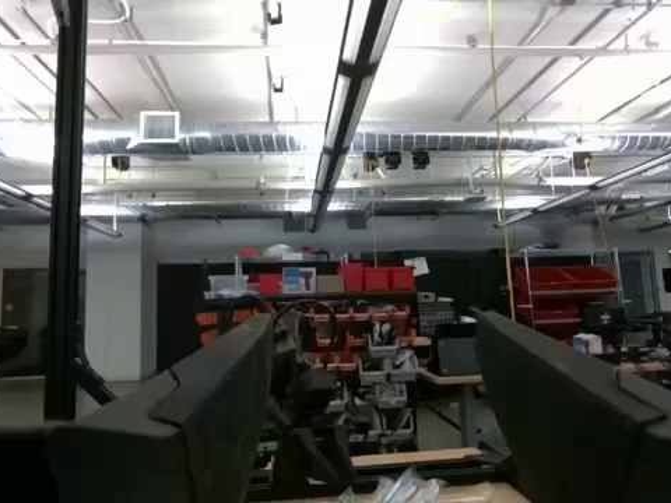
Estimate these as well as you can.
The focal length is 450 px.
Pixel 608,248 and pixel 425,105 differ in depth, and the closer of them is pixel 425,105.
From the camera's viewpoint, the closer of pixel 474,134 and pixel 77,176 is pixel 77,176.
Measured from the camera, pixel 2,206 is four hundred seventy-five centimetres away.
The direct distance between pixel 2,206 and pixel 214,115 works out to two hundred eighty-six centimetres.
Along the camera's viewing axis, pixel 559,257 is four hundred ninety-nine centimetres out.
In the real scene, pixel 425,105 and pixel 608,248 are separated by two hundred eighty-seven centimetres, point to point.
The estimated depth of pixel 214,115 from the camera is three hundred seventy-one centimetres.
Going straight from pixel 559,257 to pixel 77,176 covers five hundred fourteen centimetres.
